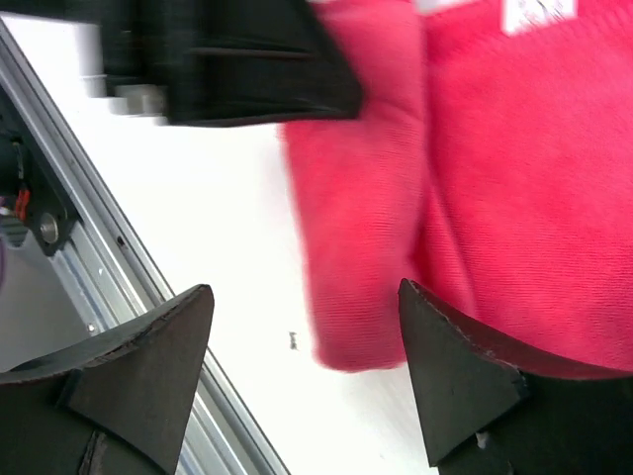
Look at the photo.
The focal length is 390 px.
Less than 13cm between the lens and the spot at <211, 145>?
=> Nope
Please tell me the depth of the pink-red towel at pixel <475, 178> as seen from the camera. Report lengths in centimetres.
=> Seen from the camera, the pink-red towel at pixel <475, 178> lies at a depth of 17cm.
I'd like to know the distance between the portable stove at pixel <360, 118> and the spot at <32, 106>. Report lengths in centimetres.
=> This photo doesn't show any portable stove.
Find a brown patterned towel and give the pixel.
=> I'd need a view that shows the brown patterned towel, and this one doesn't.
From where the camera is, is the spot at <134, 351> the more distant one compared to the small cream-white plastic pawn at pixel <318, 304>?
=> I don't see the small cream-white plastic pawn anywhere in the frame.
From this vantage point, how far off is the spot at <316, 76>? Report lengths in centimetres.
=> The spot at <316, 76> has a depth from the camera of 14cm.
